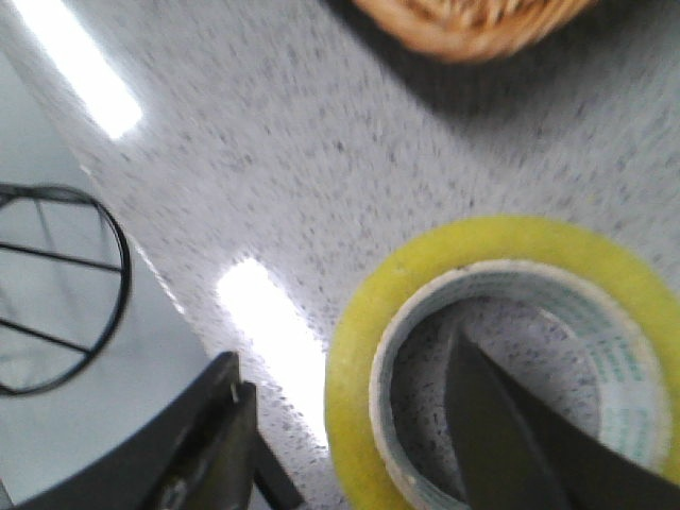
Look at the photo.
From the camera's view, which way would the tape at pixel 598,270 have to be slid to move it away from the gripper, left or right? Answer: Right
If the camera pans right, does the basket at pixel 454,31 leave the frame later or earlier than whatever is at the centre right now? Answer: Later
